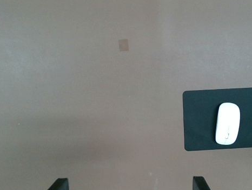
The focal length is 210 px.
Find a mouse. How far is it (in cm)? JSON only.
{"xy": [228, 123], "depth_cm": 55.3}
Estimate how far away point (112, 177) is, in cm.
57.4
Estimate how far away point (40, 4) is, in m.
0.53
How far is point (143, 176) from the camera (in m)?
0.58
